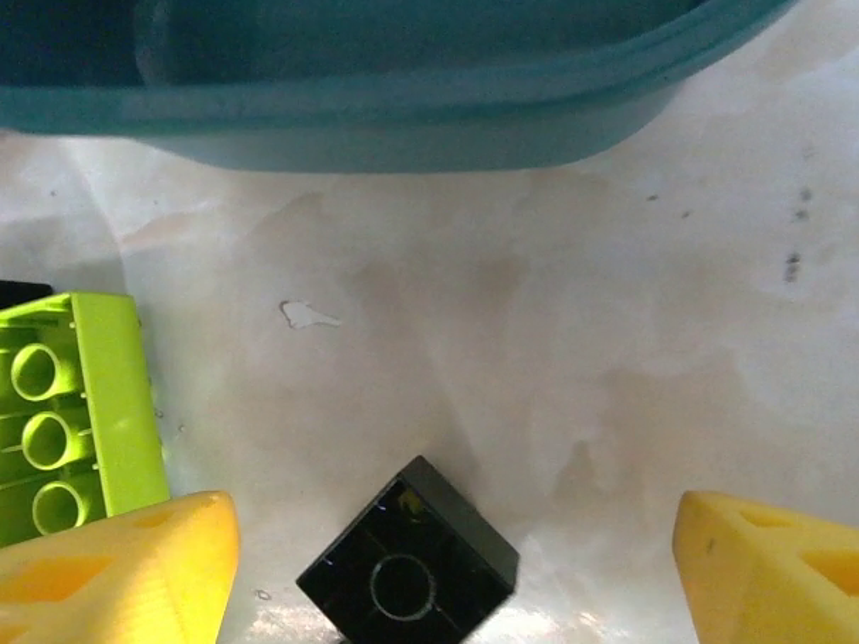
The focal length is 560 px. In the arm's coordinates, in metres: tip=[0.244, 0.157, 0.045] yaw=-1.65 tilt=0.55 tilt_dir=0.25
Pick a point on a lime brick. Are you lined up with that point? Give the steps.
Lime brick: pixel (71, 410)
Where the gripper would land: (487, 472)
Offset right in the picture ≈ -0.094 m
Offset up in the picture ≈ 0.015 m
Picture right, in the arm's axes = (cos(yaw), sin(yaw)) = (cos(-1.65), sin(-1.65)) = (-0.079, -0.997)
Picture up, in the arm's axes = (-sin(yaw), cos(yaw)) = (0.997, -0.079)
Move = offset right × picture right + offset up × picture up = -0.094 × (-0.079, -0.997) + 0.015 × (0.997, -0.079) = (0.022, 0.093) m
Target = tip + move = (0.244, 0.157) + (0.022, 0.093) = (0.266, 0.250) m
Length of the move = √(0.022² + 0.093²) = 0.096 m
Lined up (within 0.02 m)? 0.096 ≥ 0.02, so no
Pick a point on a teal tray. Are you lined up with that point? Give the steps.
Teal tray: pixel (427, 91)
Where the gripper would land: (487, 472)
Offset right in the picture ≈ 0.002 m
Offset up in the picture ≈ 0.060 m
Picture right, in the arm's axes = (cos(yaw), sin(yaw)) = (cos(-1.65), sin(-1.65)) = (-0.079, -0.997)
Picture up, in the arm's axes = (-sin(yaw), cos(yaw)) = (0.997, -0.079)
Move = offset right × picture right + offset up × picture up = 0.002 × (-0.079, -0.997) + 0.060 × (0.997, -0.079) = (0.060, -0.007) m
Target = tip + move = (0.244, 0.157) + (0.060, -0.007) = (0.304, 0.150) m
Length of the move = √(0.060² + (-0.007)²) = 0.060 m
Lined up (within 0.02 m)? 0.060 ≥ 0.02, so no
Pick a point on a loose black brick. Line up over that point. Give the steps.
Loose black brick: pixel (407, 578)
Where the gripper would land: (487, 472)
Offset right in the picture ≈ -0.014 m
Offset up in the picture ≈ -0.017 m
Picture right, in the arm's axes = (cos(yaw), sin(yaw)) = (cos(-1.65), sin(-1.65)) = (-0.079, -0.997)
Picture up, in the arm's axes = (-sin(yaw), cos(yaw)) = (0.997, -0.079)
Move = offset right × picture right + offset up × picture up = -0.014 × (-0.079, -0.997) + (-0.017) × (0.997, -0.079) = (-0.016, 0.015) m
Target = tip + move = (0.244, 0.157) + (-0.016, 0.015) = (0.228, 0.172) m
Length of the move = √((-0.016)² + 0.015²) = 0.022 m
Lined up to begin with (within 0.02 m)? 0.022 ≥ 0.02, so no
